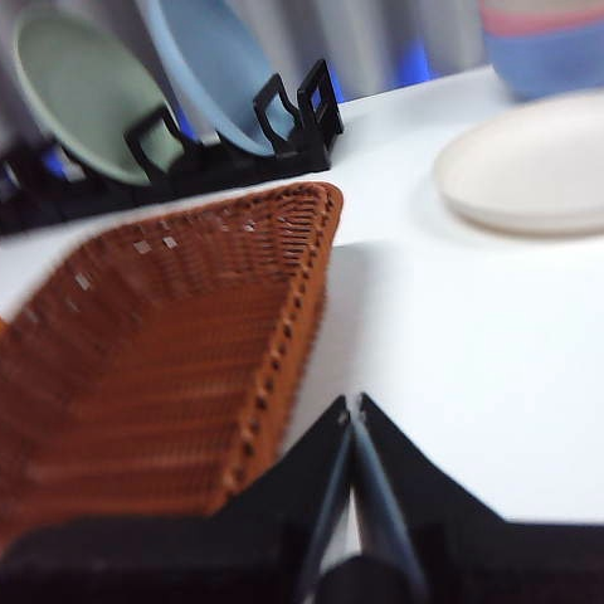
(1) What is the projected distance from the fingertips to the brown wicker basket located at (x=135, y=393) along the approach direction? A rough figure will do.
Solution: Around 8 inches to go.
(2) Lateral shift needed to align the end effector with the brown wicker basket located at (x=135, y=393)? A rough figure will do.
Solution: 5 inches left or so.
